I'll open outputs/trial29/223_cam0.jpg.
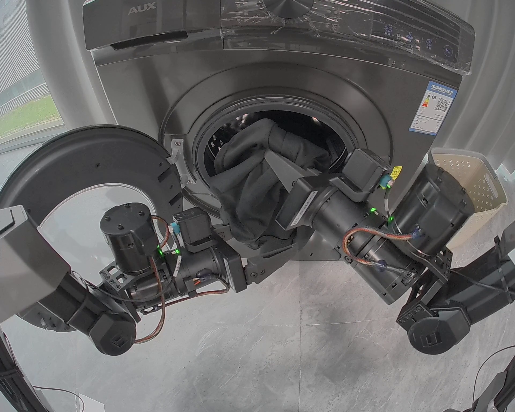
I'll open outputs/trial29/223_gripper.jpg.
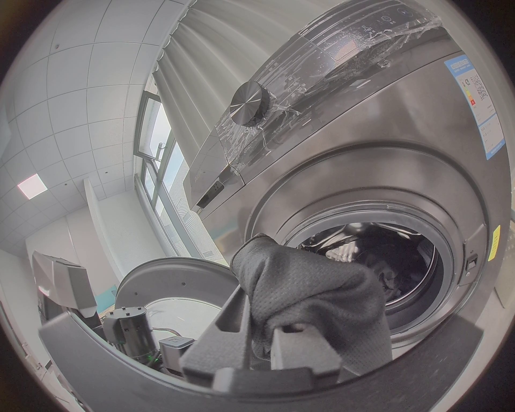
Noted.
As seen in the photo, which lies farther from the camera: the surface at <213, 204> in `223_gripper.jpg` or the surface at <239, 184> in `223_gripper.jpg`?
The surface at <213, 204> in `223_gripper.jpg`
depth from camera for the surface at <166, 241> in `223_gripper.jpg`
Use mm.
About 3267mm
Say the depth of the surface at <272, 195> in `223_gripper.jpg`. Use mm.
About 207mm
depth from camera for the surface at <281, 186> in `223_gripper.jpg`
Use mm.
About 193mm
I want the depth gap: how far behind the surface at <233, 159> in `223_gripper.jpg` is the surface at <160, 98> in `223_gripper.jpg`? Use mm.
About 946mm
